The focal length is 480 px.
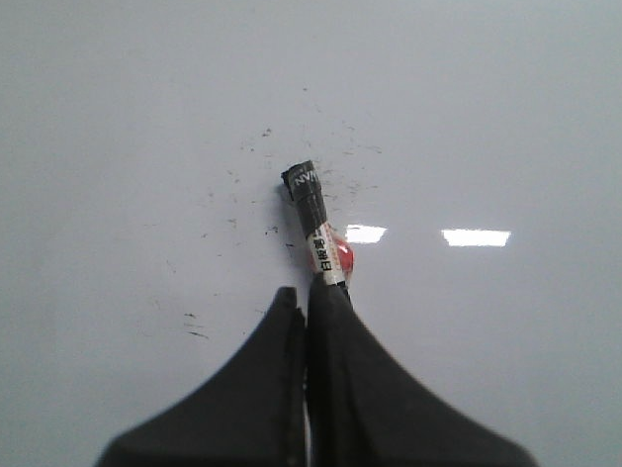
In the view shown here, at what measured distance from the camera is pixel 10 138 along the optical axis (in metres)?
0.338

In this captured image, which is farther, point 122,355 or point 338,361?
point 122,355

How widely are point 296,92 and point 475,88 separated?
0.127 meters

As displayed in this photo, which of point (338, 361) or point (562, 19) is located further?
point (562, 19)

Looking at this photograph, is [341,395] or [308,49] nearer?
[341,395]

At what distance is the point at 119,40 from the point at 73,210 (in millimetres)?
125

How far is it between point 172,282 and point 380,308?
0.468 ft

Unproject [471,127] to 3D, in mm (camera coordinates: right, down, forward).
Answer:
(113, -75, 341)

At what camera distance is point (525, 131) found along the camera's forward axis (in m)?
0.340

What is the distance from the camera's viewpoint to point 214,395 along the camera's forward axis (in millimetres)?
73

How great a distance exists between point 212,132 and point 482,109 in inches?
7.54

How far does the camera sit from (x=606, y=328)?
1.086 ft

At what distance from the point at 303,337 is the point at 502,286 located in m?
0.255

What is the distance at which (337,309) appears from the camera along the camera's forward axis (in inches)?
4.32

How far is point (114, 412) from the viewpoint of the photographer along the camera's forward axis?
1.082 feet

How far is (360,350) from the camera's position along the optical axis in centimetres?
9.1

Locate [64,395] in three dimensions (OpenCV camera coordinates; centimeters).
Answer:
(-16.3, 10.7, 33.0)

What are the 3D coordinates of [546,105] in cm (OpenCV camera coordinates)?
(16.6, -9.0, 34.1)

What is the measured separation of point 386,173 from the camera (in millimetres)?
339

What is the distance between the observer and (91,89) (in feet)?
1.117

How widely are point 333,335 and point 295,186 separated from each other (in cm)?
21.9
